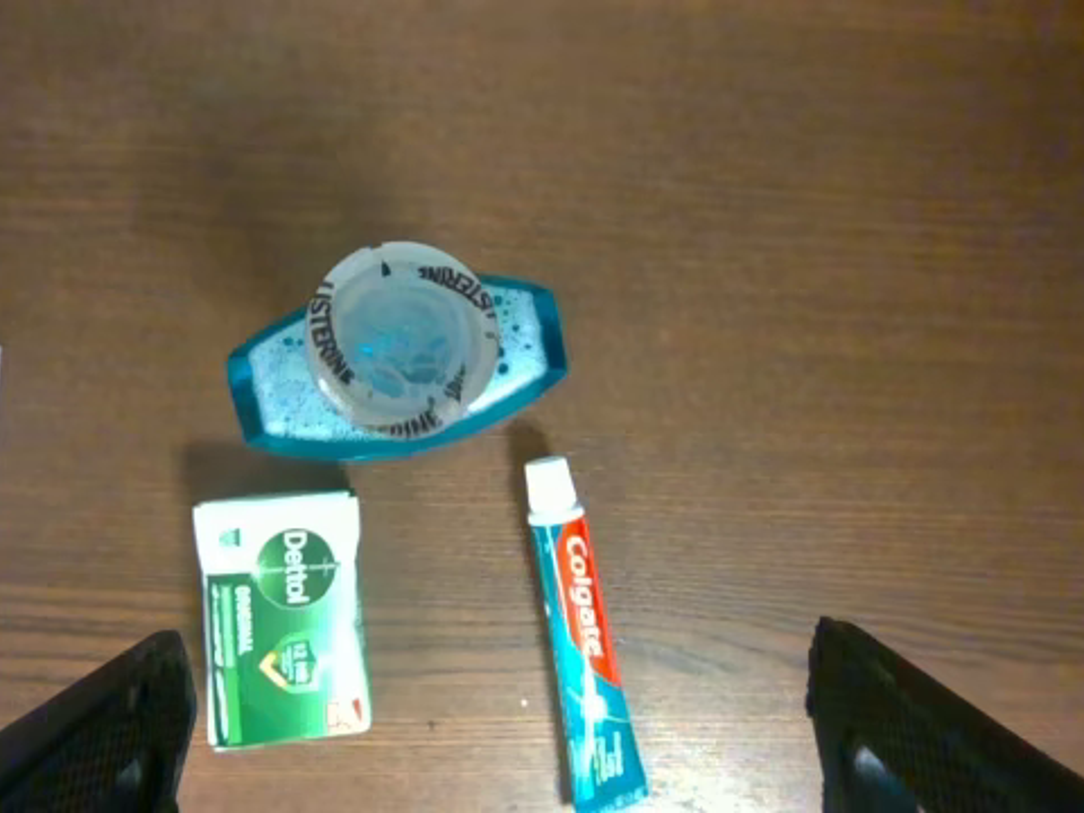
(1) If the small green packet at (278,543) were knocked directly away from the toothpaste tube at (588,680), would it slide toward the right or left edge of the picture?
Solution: left
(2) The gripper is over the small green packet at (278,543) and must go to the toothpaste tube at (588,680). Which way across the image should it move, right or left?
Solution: right
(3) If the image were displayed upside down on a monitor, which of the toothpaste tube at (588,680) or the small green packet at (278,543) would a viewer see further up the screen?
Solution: the toothpaste tube
